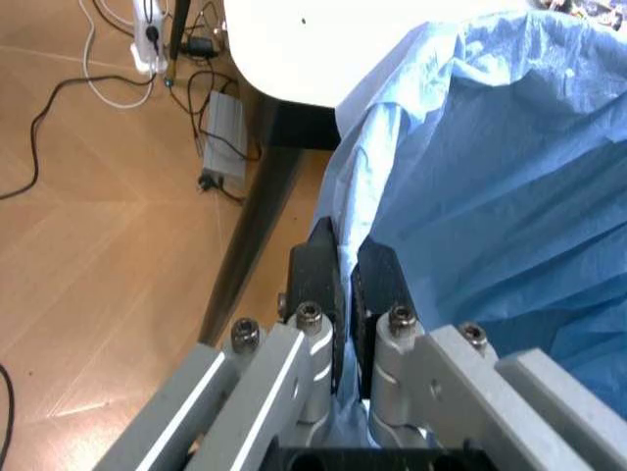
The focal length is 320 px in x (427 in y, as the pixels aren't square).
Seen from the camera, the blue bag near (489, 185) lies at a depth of 7.5 in.
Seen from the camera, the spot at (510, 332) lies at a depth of 8.6 in.
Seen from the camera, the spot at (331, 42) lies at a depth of 7.9 in.
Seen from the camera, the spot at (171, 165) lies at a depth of 39.4 in.
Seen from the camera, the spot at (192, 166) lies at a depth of 40.5 in.
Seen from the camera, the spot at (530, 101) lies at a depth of 6.5 in.
